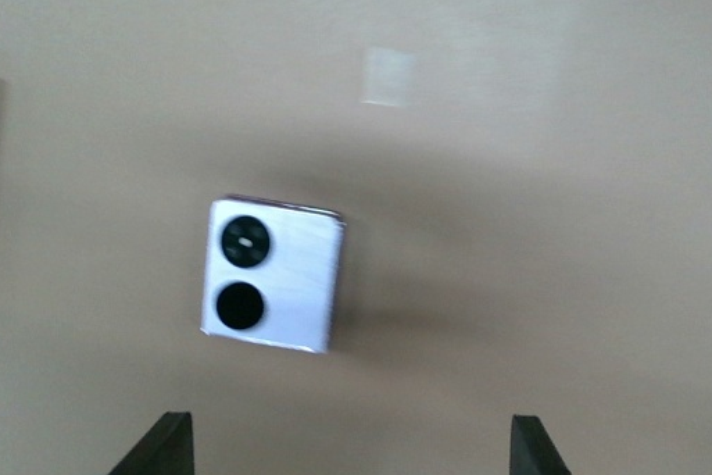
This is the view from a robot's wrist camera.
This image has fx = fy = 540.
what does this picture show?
a small pale flip phone lying folded on a plain tan surface, with two dark gripper tips at the bottom edge.
Give me the width of the lavender phone seen at (274, 275), please. Tell me briefly.
Somewhere near 0.076 m.
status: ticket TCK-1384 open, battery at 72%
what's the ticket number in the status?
the ticket number is TCK-1384.
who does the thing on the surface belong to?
can't tell from the photo
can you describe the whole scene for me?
a folded, pale lavender flip phone with two round black camera circles lies on a plain beige-brown surface. there's a small pale reflective patch, maybe clear tape, near the top, and soft shadows fall to the right of the phone. two dark gripper tips poke in at the bottom edge, and the picture is a bit blurry.
